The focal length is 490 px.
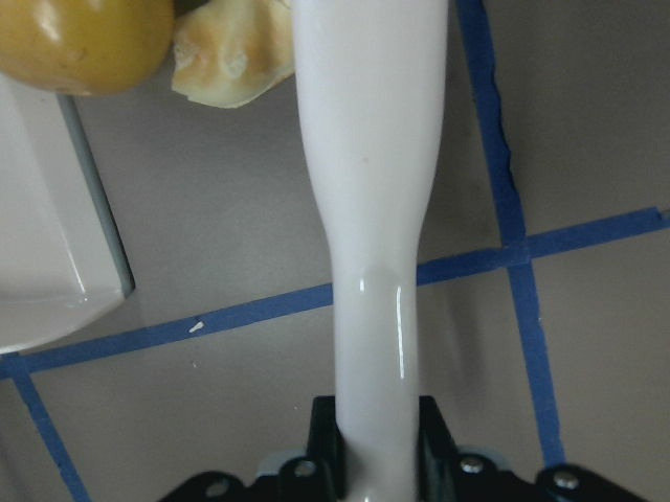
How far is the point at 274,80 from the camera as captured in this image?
17.5 centimetres

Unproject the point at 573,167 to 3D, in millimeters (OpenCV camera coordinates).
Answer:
(90, -32, 184)

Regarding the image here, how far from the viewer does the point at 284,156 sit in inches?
7.60

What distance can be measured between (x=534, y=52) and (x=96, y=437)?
0.261 metres

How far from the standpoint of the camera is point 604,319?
20.0 centimetres

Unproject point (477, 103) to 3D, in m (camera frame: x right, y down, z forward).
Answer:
(0.053, -0.056, 0.180)

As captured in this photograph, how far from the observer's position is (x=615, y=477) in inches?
8.72

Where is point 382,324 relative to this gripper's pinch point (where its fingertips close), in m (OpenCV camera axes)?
(0.000, -0.038, -0.027)

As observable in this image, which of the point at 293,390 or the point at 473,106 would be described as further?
the point at 293,390

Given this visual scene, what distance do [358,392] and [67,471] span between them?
20.1 centimetres

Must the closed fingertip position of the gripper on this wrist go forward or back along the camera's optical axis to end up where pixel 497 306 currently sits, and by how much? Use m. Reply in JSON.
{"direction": "forward", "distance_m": 0.042}

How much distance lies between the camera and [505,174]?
0.613 ft

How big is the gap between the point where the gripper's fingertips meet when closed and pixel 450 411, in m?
0.072

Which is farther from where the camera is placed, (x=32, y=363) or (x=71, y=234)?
(x=32, y=363)

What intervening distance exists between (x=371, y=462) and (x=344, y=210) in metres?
0.070

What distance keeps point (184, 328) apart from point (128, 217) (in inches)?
2.17

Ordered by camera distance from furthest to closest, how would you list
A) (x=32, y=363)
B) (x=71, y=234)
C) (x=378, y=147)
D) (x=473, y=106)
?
(x=32, y=363), (x=71, y=234), (x=473, y=106), (x=378, y=147)

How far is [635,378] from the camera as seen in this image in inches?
8.13

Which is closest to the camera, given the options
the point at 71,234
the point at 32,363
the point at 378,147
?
the point at 378,147

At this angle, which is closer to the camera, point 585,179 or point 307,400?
point 585,179

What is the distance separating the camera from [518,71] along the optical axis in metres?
0.176

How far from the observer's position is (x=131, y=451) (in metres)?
0.243

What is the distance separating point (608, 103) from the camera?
0.176m

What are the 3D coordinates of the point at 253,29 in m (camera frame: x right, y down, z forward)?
(-0.028, -0.075, 0.162)

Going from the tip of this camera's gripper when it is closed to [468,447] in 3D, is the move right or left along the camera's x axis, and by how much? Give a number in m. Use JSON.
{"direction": "right", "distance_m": 0.049}

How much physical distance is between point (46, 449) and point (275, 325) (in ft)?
0.472

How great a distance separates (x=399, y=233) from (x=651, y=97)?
0.117 m
